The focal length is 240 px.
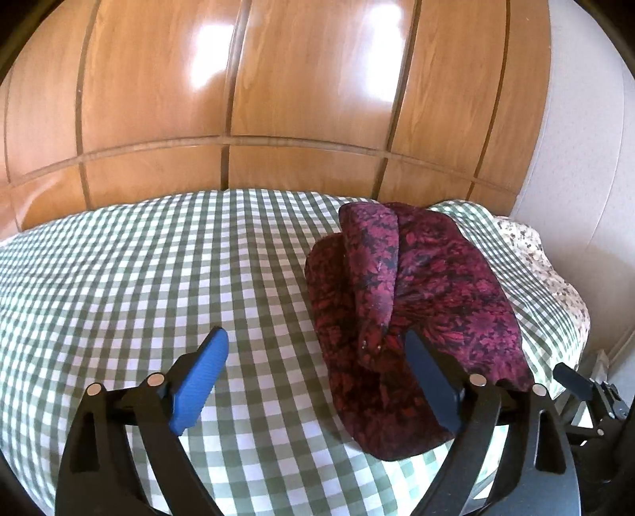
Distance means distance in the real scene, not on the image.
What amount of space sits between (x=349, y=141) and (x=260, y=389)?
0.55 m

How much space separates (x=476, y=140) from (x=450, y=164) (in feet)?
0.45

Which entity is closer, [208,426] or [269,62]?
[208,426]

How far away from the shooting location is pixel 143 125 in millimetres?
368

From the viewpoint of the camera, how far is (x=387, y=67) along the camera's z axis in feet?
1.38

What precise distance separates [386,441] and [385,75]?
25.68 inches

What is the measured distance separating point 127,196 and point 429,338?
0.68m

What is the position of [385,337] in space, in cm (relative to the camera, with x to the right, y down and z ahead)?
(4.8, 5.2, 16.4)

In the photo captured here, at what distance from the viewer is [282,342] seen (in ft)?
0.85

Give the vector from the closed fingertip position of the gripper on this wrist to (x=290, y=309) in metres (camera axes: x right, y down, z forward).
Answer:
(-0.034, 0.021, 0.172)

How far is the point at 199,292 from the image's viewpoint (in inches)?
11.72

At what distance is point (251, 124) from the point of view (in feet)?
1.49

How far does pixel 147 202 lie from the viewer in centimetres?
46.3

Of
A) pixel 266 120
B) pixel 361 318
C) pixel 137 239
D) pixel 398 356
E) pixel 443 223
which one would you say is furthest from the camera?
pixel 266 120

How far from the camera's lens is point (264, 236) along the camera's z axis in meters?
0.42

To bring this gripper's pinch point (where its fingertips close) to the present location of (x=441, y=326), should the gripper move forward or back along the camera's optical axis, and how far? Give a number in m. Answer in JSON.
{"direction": "forward", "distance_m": 0.042}

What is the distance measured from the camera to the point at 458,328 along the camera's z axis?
6.78 inches

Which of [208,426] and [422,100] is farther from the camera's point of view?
[422,100]

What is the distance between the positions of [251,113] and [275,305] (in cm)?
40.8

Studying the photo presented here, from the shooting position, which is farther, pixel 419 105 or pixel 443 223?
pixel 419 105

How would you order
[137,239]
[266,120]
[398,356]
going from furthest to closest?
[266,120], [137,239], [398,356]

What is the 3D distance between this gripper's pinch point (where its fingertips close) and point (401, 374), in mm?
63

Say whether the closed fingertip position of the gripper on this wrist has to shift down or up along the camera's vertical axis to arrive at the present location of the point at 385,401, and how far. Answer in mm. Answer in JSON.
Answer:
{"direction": "down", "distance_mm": 50}

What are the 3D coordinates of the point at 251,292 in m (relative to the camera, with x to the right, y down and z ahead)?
(-0.087, 0.037, 0.313)

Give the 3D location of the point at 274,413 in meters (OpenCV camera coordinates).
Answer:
(-0.041, 0.137, 0.193)

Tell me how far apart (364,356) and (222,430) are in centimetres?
14.4

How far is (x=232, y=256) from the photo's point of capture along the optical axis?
1.197 ft
